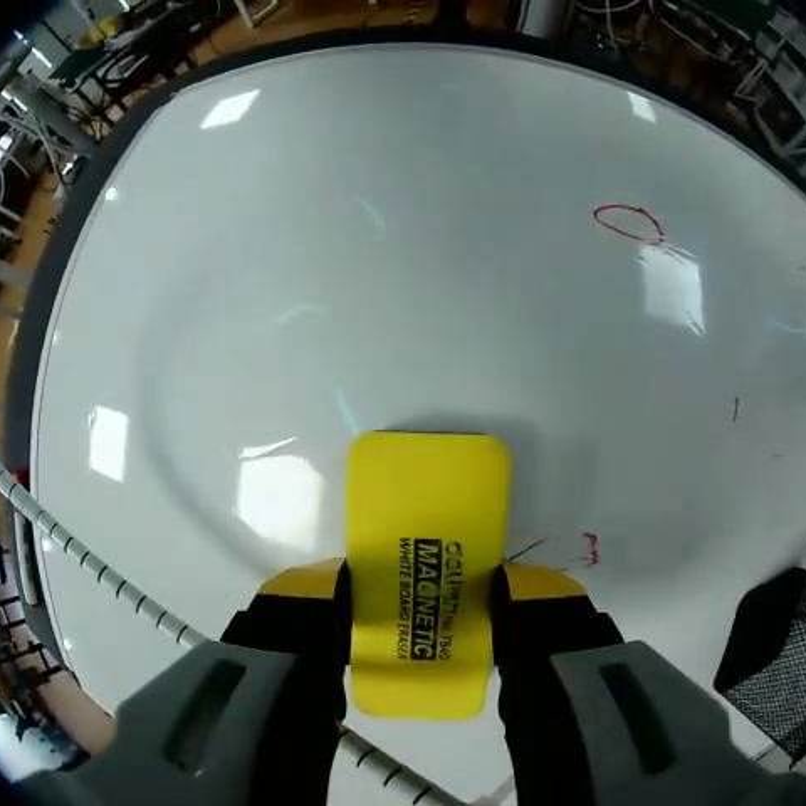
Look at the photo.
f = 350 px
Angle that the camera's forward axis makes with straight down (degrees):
9
